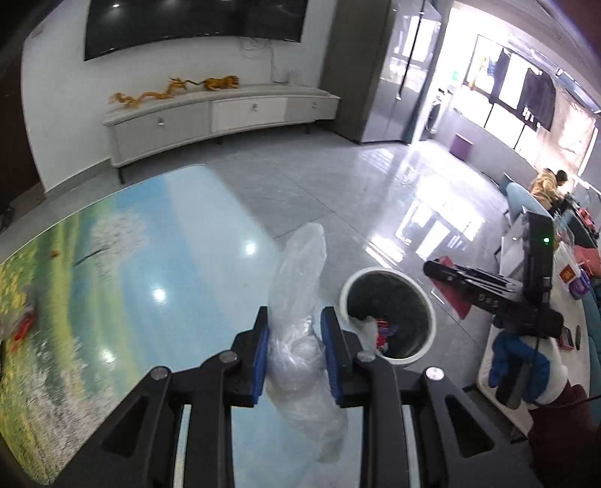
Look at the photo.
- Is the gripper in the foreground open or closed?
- Partly open, with a gap between its jaws.
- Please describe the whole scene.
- A black gripper with blue-lined jaws is in front of a glossy table with a flower and sky print, and a crumpled clear plastic bag is between the jaws. Beyond it are a shiny grey tiled floor, a round bin with a white rim, and a low white cabinet under a wall-mounted screen. On the right, a gloved hand holds another black gripper, near a bright window with clothes hanging by it.
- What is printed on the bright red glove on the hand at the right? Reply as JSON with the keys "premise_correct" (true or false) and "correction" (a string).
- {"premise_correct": false, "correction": "The glove on the hand at the right is blue and white, not bright red."}
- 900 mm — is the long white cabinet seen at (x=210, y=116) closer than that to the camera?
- nope
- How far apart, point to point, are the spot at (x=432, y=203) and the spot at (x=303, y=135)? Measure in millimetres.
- 1161 mm
